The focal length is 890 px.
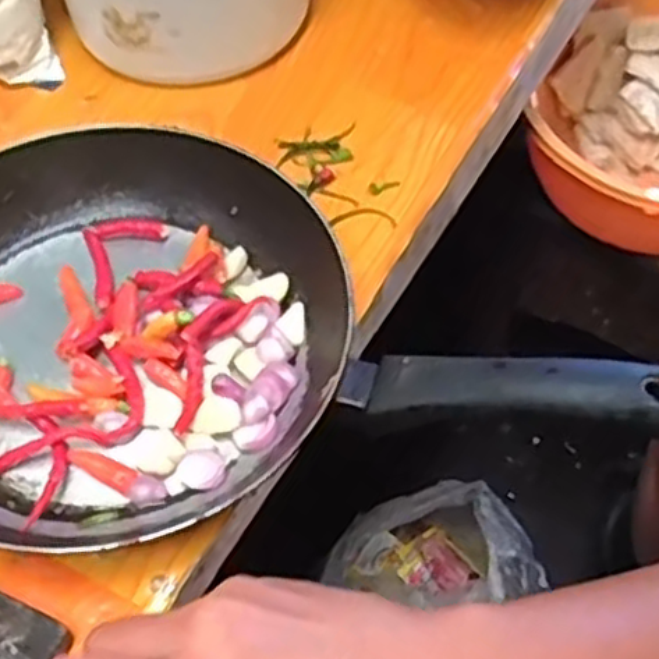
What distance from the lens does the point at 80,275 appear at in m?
0.47

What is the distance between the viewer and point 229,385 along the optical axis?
0.41 metres

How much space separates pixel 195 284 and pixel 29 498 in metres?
0.13

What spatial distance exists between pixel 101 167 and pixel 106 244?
4.1 cm

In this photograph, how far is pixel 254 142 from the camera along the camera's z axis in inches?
20.71

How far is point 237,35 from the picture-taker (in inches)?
21.45

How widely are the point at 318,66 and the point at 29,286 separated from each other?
0.22 metres

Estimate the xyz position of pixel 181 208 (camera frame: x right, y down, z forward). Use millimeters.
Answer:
(-79, -62, 490)

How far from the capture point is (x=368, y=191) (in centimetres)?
50.3

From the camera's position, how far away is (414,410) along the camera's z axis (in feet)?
1.23

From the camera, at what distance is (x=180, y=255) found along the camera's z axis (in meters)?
0.49

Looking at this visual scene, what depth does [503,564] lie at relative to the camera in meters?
0.80

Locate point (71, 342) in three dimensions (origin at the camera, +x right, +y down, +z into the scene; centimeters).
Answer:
(-12.1, 0.8, 42.1)

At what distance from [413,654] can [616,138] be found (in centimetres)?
64.6

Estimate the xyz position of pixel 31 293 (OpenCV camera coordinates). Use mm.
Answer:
(-154, -16, 465)

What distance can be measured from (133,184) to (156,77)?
3.52 inches

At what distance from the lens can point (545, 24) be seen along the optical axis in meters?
0.59

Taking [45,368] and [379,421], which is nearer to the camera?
[379,421]

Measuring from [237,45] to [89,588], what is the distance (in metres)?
0.33
